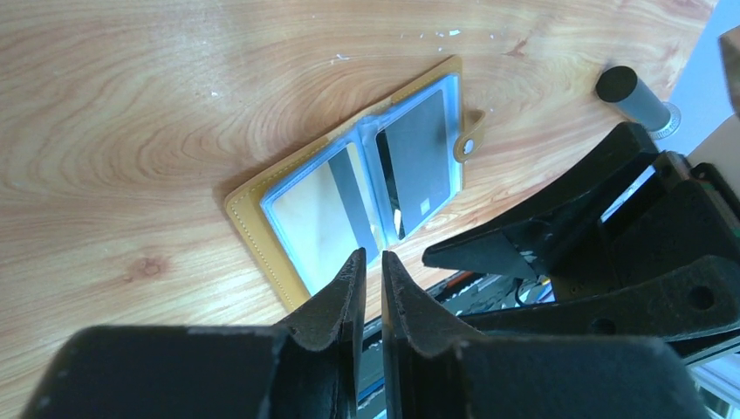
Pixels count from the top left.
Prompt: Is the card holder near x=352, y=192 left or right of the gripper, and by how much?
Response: 1.2 centimetres left.

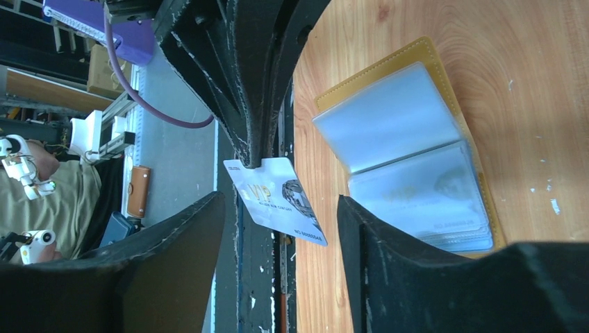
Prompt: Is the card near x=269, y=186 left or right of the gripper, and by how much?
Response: 0.7 centimetres left.

